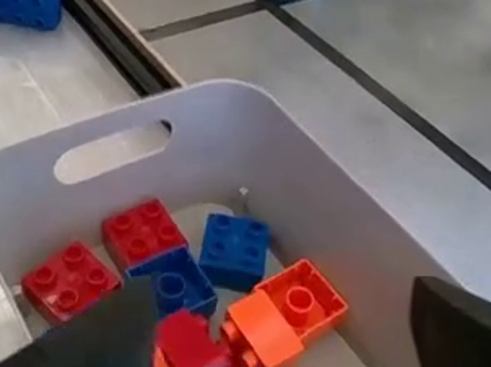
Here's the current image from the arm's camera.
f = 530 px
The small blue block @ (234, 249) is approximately three centimetres in width.
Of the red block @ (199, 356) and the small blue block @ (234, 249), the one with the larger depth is the small blue block.
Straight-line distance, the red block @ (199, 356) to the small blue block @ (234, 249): six centimetres.
